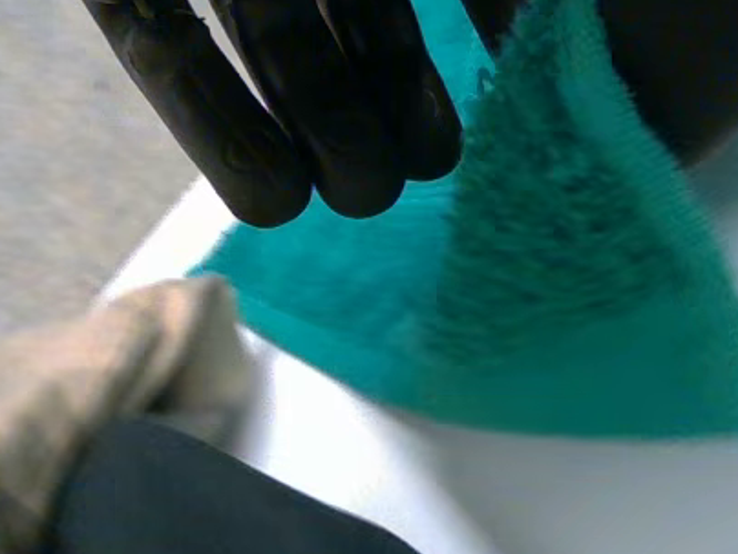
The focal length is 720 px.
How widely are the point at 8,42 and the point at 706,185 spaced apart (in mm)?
488

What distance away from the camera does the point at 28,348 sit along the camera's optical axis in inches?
9.01

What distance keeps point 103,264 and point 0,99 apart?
13.9 centimetres

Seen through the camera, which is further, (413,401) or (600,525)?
(413,401)

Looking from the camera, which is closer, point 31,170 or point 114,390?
point 114,390

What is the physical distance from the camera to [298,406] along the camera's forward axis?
27.9 centimetres

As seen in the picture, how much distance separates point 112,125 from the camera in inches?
21.84

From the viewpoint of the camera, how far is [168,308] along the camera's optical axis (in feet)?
0.82

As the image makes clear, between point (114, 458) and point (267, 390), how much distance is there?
12.0cm

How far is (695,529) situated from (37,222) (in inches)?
20.42

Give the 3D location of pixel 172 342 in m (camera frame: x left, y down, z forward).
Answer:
(0.062, 0.021, 0.239)

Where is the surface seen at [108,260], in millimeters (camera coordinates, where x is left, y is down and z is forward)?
(202, -14, 582)

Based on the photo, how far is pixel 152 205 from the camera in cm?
58.3

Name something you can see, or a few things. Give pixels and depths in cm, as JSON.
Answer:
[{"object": "beige garment", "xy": [37, 404], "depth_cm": 18.4}]

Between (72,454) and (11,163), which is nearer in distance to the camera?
(72,454)

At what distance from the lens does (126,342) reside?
0.22 metres

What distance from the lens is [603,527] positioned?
0.546 feet

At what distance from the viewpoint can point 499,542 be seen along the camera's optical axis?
18.3 cm
